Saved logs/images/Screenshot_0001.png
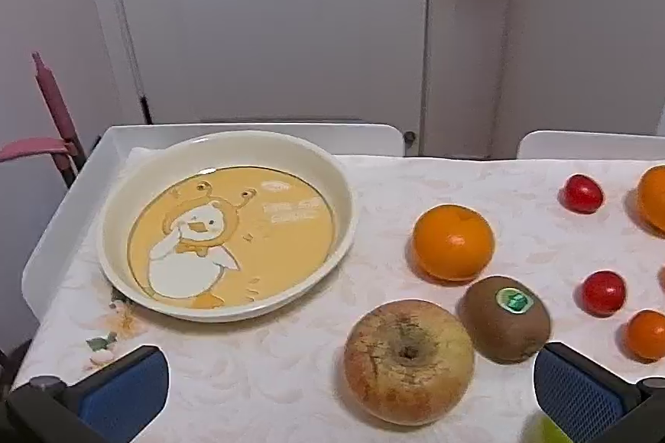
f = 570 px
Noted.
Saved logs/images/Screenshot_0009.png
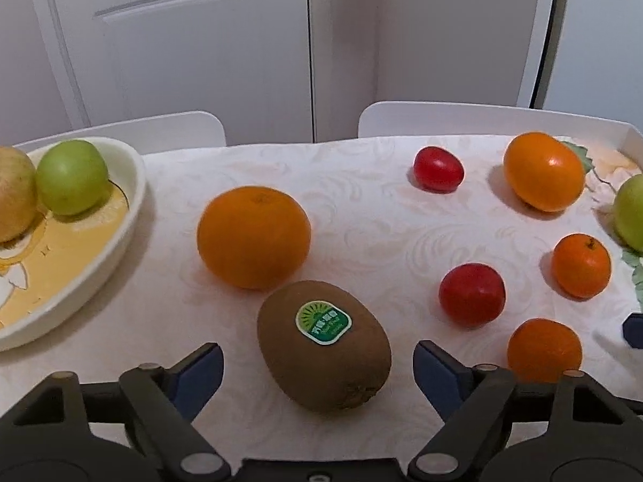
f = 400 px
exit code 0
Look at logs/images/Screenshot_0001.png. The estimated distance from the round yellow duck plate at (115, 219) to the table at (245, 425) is 8 in.
